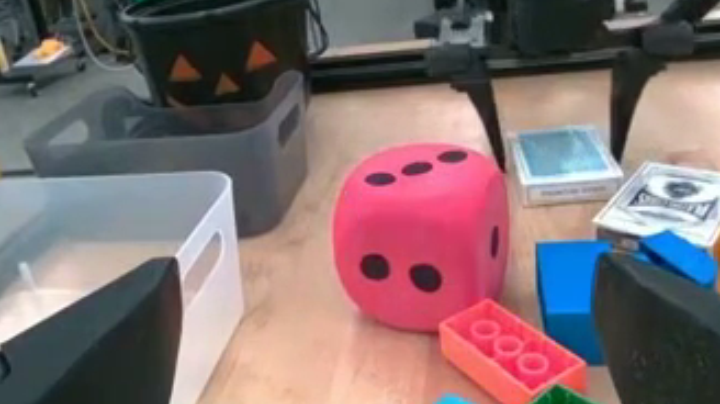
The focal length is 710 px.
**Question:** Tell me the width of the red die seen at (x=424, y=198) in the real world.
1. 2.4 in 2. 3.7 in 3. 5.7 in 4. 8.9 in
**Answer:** 2

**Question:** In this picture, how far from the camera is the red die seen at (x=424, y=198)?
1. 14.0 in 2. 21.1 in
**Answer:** 1

